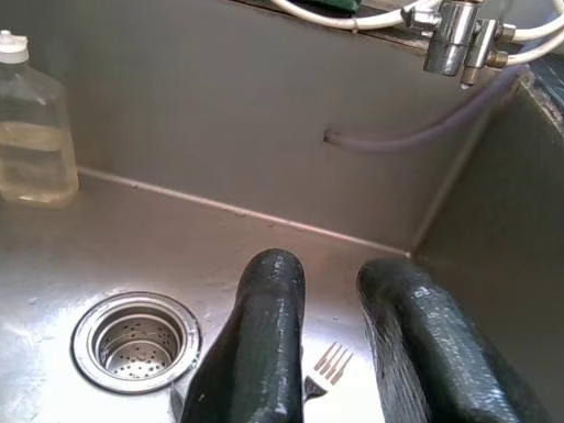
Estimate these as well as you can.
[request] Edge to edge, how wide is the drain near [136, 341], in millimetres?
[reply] Close to 104 mm.
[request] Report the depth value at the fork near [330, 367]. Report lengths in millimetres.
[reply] Close to 388 mm.
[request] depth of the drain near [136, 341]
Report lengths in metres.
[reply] The camera is 0.388 m from the drain near [136, 341].
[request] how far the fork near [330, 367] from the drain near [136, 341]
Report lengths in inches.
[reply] 6.8 in
